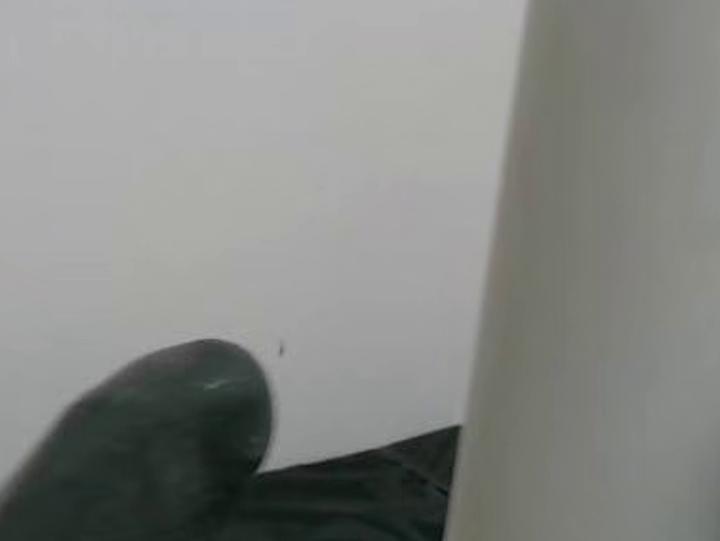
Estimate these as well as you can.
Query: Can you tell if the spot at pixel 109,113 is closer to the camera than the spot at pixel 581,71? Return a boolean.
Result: False
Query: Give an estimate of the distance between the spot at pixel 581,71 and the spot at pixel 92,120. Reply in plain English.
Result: The vector from the spot at pixel 581,71 to the spot at pixel 92,120 has a length of 416 millimeters.
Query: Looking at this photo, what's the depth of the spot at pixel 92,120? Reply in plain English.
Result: From the lens, the spot at pixel 92,120 is about 446 millimeters away.
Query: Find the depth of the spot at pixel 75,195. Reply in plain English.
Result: The range from the camera to the spot at pixel 75,195 is 447 millimeters.
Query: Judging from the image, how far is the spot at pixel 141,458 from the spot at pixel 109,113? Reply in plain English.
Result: Going straight from the spot at pixel 141,458 to the spot at pixel 109,113 covers 411 millimeters.
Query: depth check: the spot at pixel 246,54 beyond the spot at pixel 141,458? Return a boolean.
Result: True
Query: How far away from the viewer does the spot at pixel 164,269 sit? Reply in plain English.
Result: The estimated depth of the spot at pixel 164,269 from the camera is 488 millimeters.
